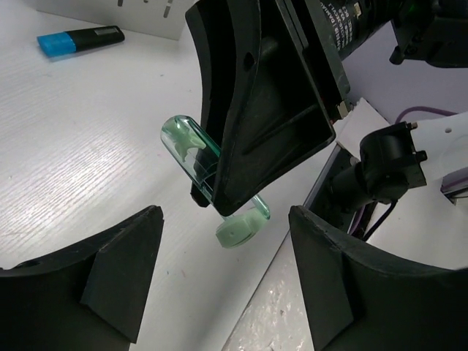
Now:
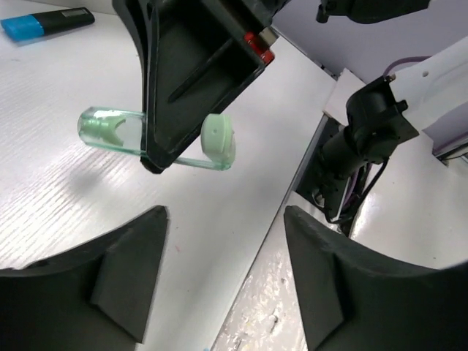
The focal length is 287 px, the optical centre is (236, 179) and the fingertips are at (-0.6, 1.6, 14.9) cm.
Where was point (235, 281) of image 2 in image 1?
[235, 310]
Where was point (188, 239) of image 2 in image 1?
[194, 265]
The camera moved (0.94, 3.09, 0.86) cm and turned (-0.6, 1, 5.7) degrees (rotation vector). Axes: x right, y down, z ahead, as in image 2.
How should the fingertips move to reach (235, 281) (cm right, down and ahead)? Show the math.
Same point in image 1: (235, 310)
Lens distortion: small
With the camera's turn undone = (235, 310) rotated by (0.6, -1, -5.7) degrees = (243, 306)
Shift in y = 306 - 281 = 25 px
Pixels from centre = 306 - 179 = 127 px
Depth = (focal length × move down - pixels from centre × move ahead) / shift = (287 × 3.09 - 127 × 0.86) / 25 = (886.83 - 109.22) / 25 = 777.61 / 25 = 31.1 cm
Right of the camera = (x - centre x) × depth / focal length = (235 - 236) × 31.1 / 287 = -0.1 cm
Down from the camera = (y - centre y) × depth / focal length = (281 - 179) × 31.1 / 287 = 11.1 cm
Offset = (right, down, depth) - fingertips = (-0.1, 11.1, 31.1) - (-0.6, 1.6, 14.9) = (0.5, 9.5, 16.2) cm
Would the fingertips close on that exact spot? no
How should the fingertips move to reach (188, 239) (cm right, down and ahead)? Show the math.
Same point in image 1: (194, 265)
Lens distortion: small
With the camera's turn undone = (194, 265) rotated by (0.6, -1, -5.7) degrees = (198, 266)
Shift in y = 266 - 239 = 27 px
Pixels from centre = 266 - 179 = 87 px
Depth = (focal length × move down - pixels from centre × move ahead) / shift = (287 × 3.09 - 87 × 0.86) / 27 = (886.83 - 74.82) / 27 = 812.01 / 27 = 30.1 cm
Right of the camera = (x - centre x) × depth / focal length = (188 - 236) × 30.1 / 287 = -5.0 cm
Down from the camera = (y - centre y) × depth / focal length = (239 - 179) × 30.1 / 287 = 6.3 cm
Offset = (right, down, depth) - fingertips = (-5.0, 6.3, 30.1) - (-0.6, 1.6, 14.9) = (-4.4, 4.7, 15.2) cm
Would the fingertips close on that exact spot? no
